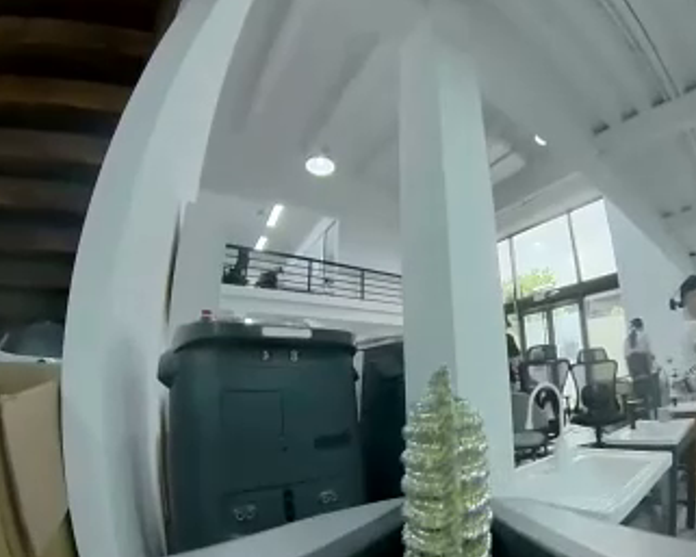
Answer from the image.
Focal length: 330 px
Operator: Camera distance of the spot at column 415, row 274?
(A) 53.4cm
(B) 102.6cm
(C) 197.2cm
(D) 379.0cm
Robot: B
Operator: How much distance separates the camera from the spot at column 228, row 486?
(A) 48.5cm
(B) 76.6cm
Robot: B
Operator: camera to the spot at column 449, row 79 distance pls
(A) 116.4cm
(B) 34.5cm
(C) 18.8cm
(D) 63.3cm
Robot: A
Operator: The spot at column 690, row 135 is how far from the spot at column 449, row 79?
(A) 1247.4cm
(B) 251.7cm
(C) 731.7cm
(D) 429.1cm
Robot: B
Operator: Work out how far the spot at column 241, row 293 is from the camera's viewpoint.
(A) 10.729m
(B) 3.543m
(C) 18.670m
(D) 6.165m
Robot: D
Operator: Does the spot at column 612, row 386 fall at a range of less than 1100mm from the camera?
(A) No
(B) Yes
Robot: A
